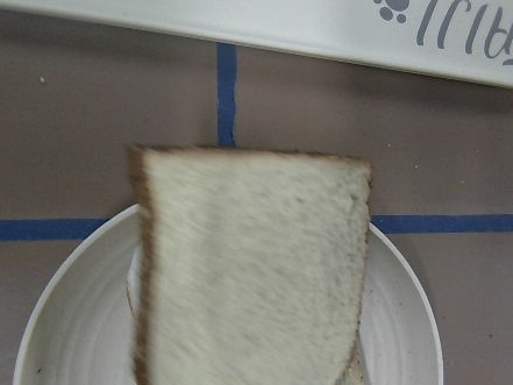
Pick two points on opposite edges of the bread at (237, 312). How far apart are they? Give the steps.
Physical span ≈ 9.2 cm
Endpoints: (138, 313), (360, 311)
Apparent span = √((360 − 138)² + (313 − 311)²) = 222 px
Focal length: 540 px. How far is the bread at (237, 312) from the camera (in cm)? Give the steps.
Distance from the camera = focal length × physical span ÷ apparent span = 540 × 9.2 ÷ 222 = 22.4 cm
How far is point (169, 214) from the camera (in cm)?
20.7
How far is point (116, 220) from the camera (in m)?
0.231
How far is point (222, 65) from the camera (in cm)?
26.8
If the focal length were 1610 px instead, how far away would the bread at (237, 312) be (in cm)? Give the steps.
Distance from the camera = focal length × physical span ÷ apparent span = 1610 × 9.2 ÷ 222 = 66.7 cm
